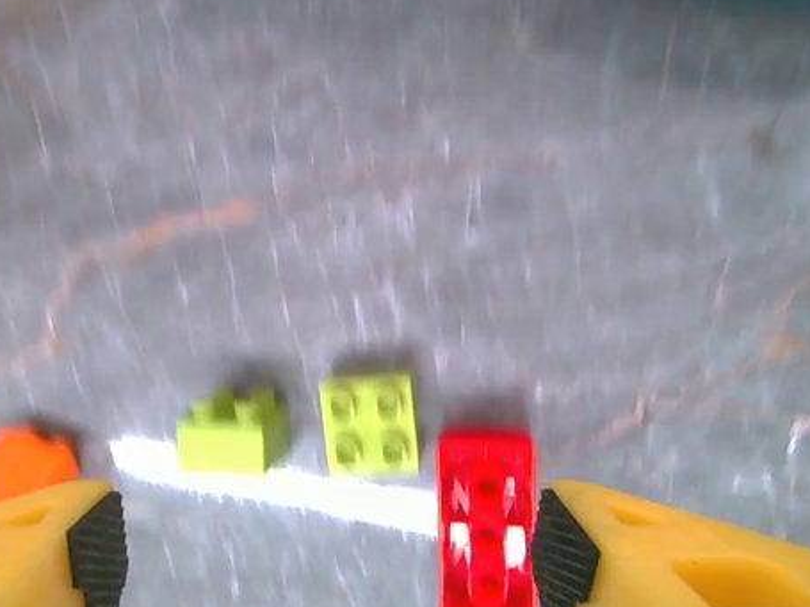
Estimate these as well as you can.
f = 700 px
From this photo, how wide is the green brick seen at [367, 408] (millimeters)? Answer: 31 mm
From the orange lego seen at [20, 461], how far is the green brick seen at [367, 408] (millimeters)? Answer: 139 mm
